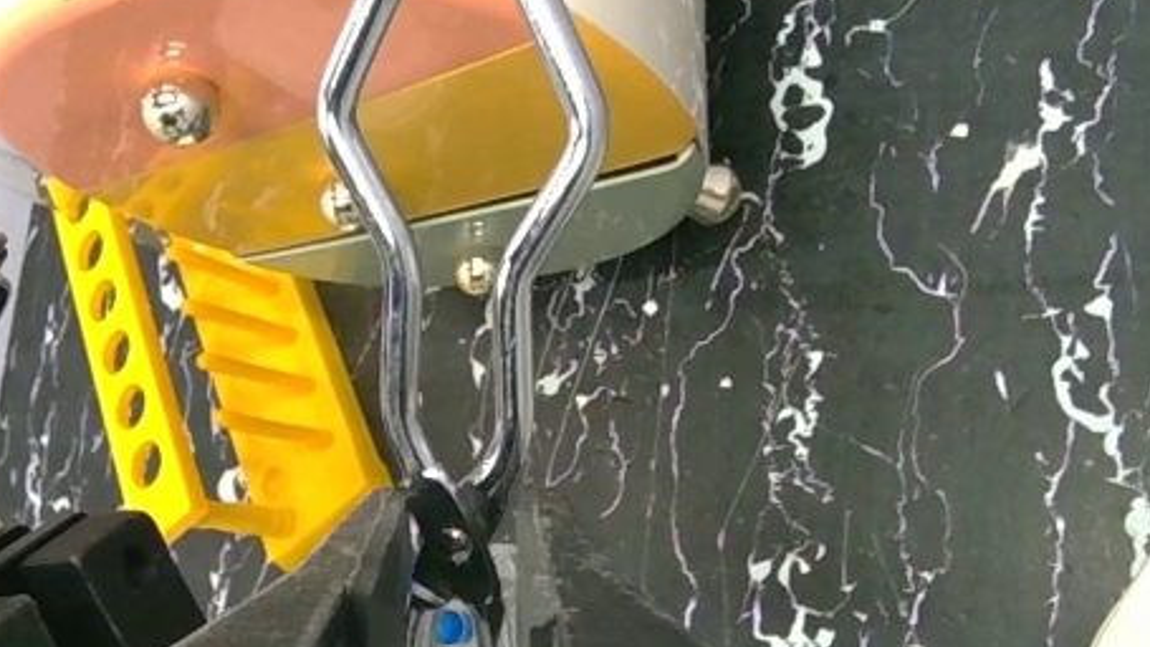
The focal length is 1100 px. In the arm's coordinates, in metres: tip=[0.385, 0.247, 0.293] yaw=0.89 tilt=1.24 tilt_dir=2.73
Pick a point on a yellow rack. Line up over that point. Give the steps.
Yellow rack: at (271, 360)
Going straight down, the gripper lands at: (991, 613)
Offset right in the picture ≈ -0.327 m
Offset up in the picture ≈ 0.143 m
Picture right, in the arm's axes = (cos(yaw), sin(yaw)) = (cos(0.89), sin(0.89)) = (0.629, 0.777)
Picture up, in the arm's axes = (-sin(yaw), cos(yaw)) = (-0.777, 0.629)
Move = offset right · picture right + offset up · picture up = -0.327 · (0.629, 0.777) + 0.143 · (-0.777, 0.629) = (-0.317, -0.164) m
Goal = tip + move = (0.385, 0.247) + (-0.317, -0.164) = (0.068, 0.083) m
Length of the move = √((-0.317)² + (-0.164)²) = 0.357 m
Lined up to begin with (within 0.02 m)? 0.357 ≥ 0.02, so no
